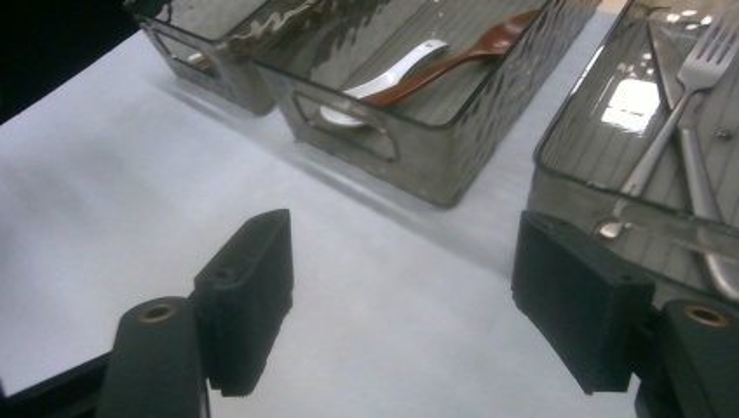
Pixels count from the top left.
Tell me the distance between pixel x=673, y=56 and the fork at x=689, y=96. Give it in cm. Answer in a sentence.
Measured in 3D, the distance from pixel x=673, y=56 to the fork at x=689, y=96 is 4.3 centimetres.
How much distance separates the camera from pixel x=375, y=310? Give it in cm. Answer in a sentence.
The range from the camera to pixel x=375, y=310 is 22.1 centimetres.
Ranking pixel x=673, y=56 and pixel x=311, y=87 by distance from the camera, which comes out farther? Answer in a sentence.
Depth comparison of pixel x=673, y=56 and pixel x=311, y=87: the farther is pixel x=673, y=56.
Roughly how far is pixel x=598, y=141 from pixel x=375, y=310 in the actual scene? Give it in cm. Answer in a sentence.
The straight-line distance between pixel x=598, y=141 and pixel x=375, y=310 is 18.3 centimetres.
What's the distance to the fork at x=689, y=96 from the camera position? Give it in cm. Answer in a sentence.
Measured from the camera, the fork at x=689, y=96 is 25.1 centimetres away.
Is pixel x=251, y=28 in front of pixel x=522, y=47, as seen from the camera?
no
